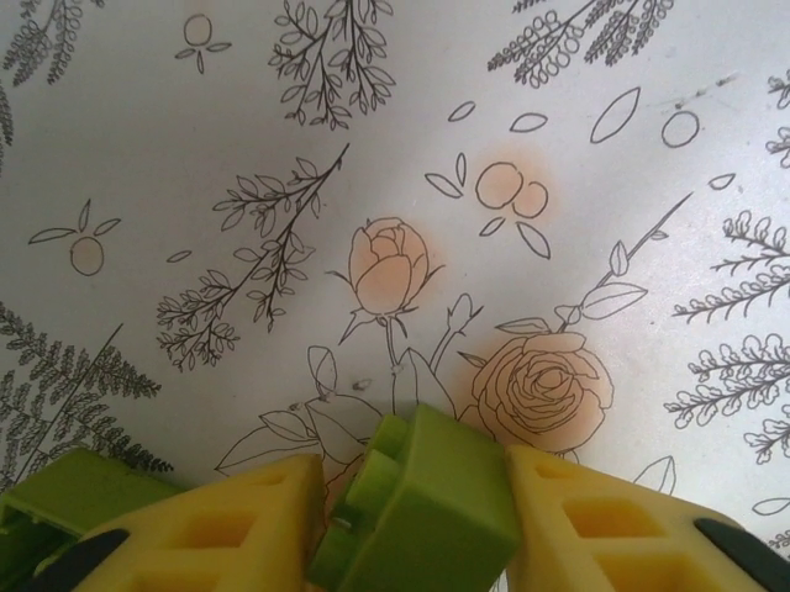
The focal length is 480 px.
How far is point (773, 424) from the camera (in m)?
0.090
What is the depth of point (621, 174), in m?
0.086
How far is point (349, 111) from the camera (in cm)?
9.0
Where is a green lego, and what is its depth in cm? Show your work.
Position in the image: (432, 487)
Opposite edges: (351, 484), (506, 564)
Size in the image = √((506 − 351)² + (564 − 484)²) = 174 px
Actual size ≈ 2.6 cm
Distance = focal length × actual size ÷ size in the image = 480 × 2.6 ÷ 174 = 7.2 cm
